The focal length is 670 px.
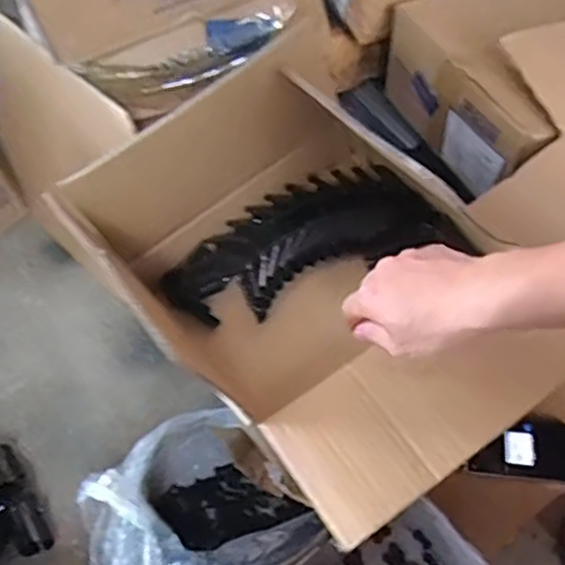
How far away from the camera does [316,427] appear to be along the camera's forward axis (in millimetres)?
584

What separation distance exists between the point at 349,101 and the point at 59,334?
0.539m

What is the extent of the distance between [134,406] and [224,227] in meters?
0.242

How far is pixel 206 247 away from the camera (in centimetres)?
82.5

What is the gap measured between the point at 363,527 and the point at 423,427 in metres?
0.100

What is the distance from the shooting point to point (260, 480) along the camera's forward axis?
716 millimetres

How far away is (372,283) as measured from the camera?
0.515 m

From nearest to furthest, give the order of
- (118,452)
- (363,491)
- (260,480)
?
(363,491), (260,480), (118,452)

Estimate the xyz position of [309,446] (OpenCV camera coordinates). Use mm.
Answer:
(24, 143, 575)

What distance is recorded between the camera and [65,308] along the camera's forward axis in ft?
3.018

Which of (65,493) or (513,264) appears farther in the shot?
(65,493)

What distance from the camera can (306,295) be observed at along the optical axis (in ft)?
2.513

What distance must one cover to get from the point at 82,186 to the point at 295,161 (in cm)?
25.5

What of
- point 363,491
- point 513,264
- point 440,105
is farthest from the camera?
point 440,105

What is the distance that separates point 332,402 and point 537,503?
0.305 metres

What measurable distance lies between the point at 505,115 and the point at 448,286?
38.3cm

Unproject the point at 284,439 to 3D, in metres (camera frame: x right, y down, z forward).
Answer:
(0.002, 0.137, 0.582)

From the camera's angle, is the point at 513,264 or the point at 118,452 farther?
the point at 118,452

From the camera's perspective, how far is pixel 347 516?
1.789 feet

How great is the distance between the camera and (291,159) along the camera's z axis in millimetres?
825

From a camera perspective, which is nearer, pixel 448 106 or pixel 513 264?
pixel 513 264

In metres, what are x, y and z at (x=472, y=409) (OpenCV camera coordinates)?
(0.166, 0.111, 0.568)

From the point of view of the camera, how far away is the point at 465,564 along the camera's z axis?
63.6 centimetres
